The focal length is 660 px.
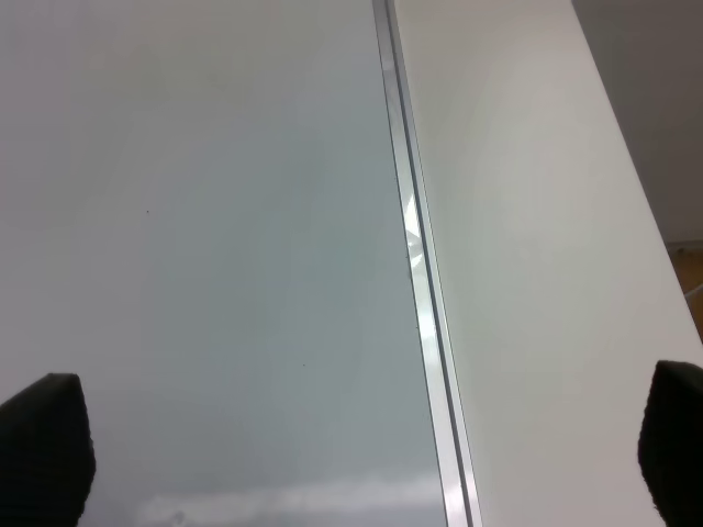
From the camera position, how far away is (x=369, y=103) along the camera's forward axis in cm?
54.6

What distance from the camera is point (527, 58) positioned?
585 millimetres

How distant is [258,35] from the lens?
0.592 meters

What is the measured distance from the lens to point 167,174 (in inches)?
19.76

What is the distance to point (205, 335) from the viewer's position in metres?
0.428

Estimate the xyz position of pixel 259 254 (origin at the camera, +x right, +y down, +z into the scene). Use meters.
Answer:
(-0.063, -0.010, 0.463)

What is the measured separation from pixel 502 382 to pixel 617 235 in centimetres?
14.8

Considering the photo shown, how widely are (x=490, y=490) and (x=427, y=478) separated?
35 mm

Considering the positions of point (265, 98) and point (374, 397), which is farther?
point (265, 98)

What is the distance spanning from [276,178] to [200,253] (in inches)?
3.32

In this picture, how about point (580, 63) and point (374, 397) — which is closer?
point (374, 397)

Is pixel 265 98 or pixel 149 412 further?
pixel 265 98

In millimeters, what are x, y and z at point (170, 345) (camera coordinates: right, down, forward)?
(-114, 49, 424)

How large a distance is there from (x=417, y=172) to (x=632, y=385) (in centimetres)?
40.5

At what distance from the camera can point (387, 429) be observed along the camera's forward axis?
39.1cm

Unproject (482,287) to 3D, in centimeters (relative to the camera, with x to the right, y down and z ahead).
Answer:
(9.1, 1.3, 44.8)

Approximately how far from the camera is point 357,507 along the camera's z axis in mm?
365

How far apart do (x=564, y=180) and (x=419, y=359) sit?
0.627 feet

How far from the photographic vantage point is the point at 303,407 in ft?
1.310

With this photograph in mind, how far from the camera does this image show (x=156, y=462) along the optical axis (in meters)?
0.382

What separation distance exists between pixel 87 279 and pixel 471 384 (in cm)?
26.4
